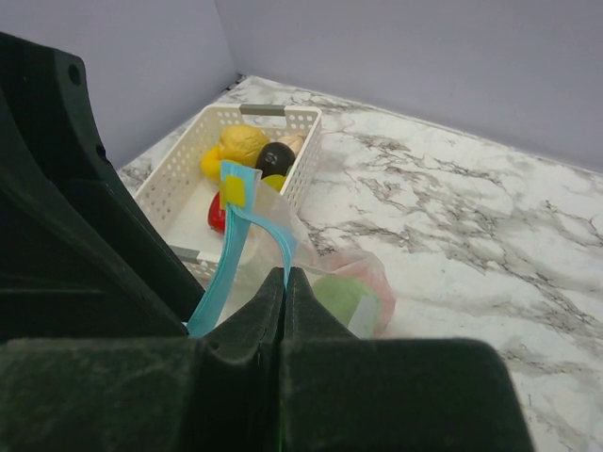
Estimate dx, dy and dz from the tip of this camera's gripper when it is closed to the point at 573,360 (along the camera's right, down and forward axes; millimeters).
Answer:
(273, 111, 213)

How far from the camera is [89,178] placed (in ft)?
0.465

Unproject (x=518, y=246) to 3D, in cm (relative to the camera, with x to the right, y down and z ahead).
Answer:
(26.5, 2.2, 45.2)

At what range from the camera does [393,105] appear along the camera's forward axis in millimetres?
665

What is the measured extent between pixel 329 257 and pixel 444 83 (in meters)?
0.335

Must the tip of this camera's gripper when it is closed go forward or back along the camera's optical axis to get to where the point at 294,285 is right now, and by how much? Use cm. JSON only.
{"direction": "back", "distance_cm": 2.8}

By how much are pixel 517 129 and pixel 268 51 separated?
0.504m

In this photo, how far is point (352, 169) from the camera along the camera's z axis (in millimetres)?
587

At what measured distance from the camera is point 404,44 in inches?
22.40

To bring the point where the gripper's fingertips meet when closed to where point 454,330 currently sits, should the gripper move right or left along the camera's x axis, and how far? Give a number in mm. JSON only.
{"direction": "right", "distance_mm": 170}

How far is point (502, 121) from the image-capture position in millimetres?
556

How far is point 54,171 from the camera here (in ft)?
0.460

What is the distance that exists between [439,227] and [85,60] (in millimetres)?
633

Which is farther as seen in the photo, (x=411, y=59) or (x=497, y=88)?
(x=411, y=59)

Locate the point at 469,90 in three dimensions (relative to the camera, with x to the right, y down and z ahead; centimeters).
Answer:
(25.1, -20.8, 55.5)

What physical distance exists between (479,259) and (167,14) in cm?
69.7

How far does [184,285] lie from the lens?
0.503 ft

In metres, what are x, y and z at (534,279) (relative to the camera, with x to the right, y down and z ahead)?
(0.265, 0.059, 0.421)

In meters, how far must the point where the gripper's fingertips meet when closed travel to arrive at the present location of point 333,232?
0.368

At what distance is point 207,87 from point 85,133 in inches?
29.72

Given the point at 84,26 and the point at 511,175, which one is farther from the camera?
the point at 84,26

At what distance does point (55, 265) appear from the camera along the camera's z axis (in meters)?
0.117

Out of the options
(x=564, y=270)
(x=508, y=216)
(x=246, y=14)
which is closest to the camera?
(x=564, y=270)

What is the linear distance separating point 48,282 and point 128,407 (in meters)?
0.110

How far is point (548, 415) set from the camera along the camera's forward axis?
13.23 inches

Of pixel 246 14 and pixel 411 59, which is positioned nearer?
pixel 411 59

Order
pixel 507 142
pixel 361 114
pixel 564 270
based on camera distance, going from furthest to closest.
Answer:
pixel 361 114 > pixel 507 142 > pixel 564 270
